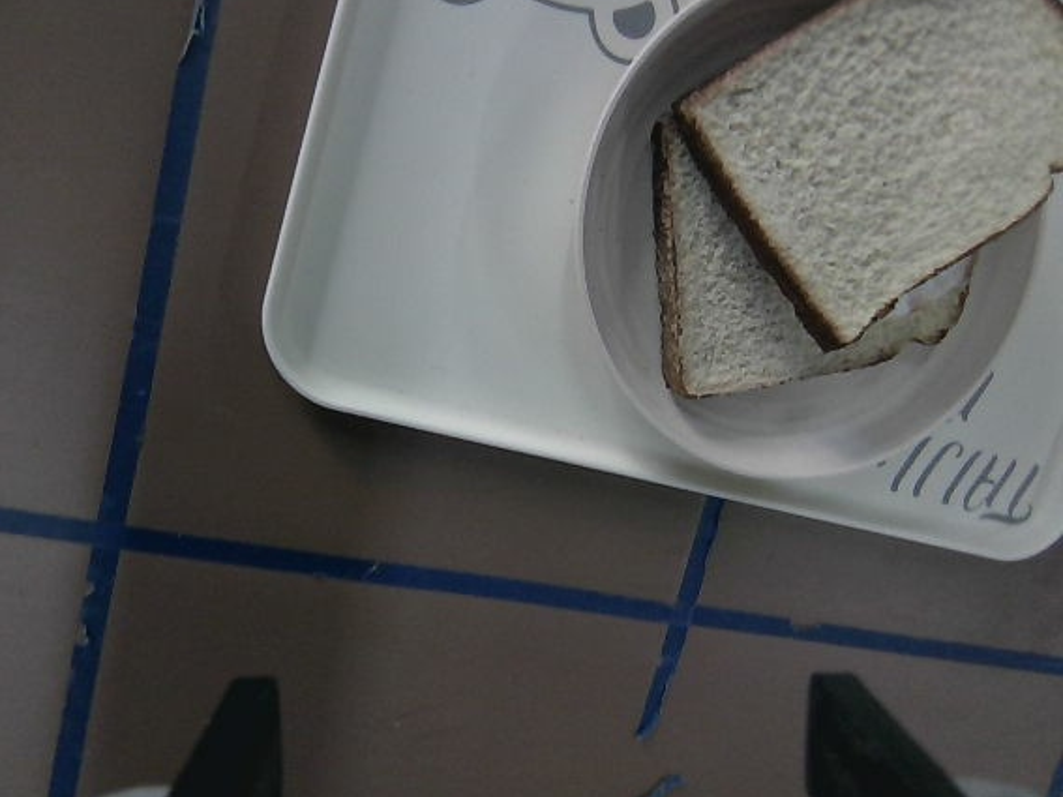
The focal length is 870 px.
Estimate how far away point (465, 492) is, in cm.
35.1
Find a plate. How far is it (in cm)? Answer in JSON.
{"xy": [831, 422], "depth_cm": 37.8}
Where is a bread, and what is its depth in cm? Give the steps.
Pixel: (885, 135)
Opposite edges: (829, 8), (984, 240)
Size in pixels = √((984 - 829)² + (240 - 8)²) = 279 px
Actual size ≈ 9.9 cm
Distance = focal length × actual size / size in pixels = 870 × 9.9 / 279 = 30.9 cm
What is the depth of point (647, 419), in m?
0.358
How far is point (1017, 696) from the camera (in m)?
0.437
